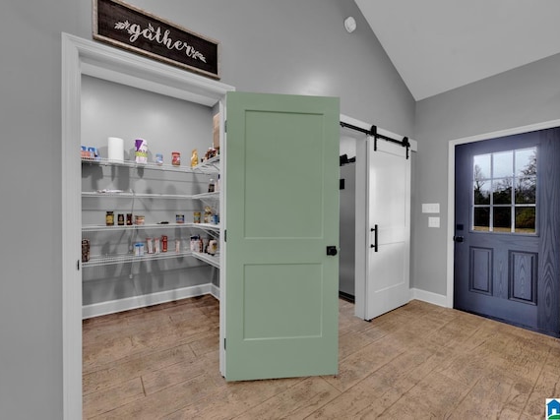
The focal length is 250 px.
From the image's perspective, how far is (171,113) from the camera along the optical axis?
3578 mm

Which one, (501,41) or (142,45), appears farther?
(501,41)

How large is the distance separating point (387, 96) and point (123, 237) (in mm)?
3793

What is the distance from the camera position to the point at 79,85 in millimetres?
1489

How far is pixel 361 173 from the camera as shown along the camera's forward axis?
9.65 feet

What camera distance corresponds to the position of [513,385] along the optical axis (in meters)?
1.80

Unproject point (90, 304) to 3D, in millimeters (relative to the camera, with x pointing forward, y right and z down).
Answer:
(3022, -2216, 1105)

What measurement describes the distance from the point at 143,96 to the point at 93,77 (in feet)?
1.71

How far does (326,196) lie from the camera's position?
76.6 inches

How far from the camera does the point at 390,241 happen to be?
311 cm

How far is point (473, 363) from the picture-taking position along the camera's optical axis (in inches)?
81.5

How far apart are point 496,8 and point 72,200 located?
152 inches

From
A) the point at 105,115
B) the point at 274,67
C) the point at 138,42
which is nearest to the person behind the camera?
the point at 138,42

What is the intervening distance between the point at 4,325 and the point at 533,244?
431cm

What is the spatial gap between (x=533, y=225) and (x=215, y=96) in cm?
346

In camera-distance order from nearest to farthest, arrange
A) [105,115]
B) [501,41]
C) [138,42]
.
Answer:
1. [138,42]
2. [501,41]
3. [105,115]

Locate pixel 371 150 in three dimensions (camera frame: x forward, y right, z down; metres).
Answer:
(2.89, 1.06, -0.69)

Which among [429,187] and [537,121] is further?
[429,187]

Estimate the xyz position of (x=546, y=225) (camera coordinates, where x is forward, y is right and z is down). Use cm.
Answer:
(255, 277, 16)

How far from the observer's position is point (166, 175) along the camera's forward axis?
3.56 metres

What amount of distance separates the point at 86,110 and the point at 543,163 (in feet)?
16.6

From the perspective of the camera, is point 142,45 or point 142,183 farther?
point 142,183

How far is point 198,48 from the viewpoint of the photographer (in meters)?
1.79
